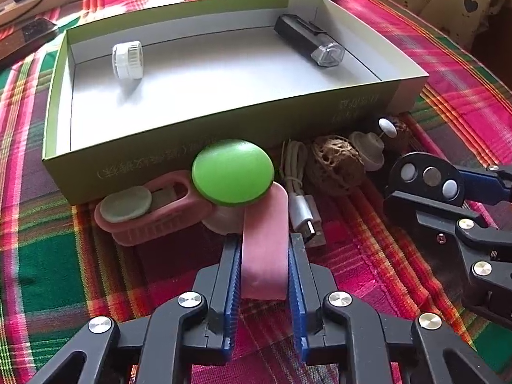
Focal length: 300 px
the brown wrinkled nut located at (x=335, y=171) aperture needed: 27 mm
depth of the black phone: 218 mm
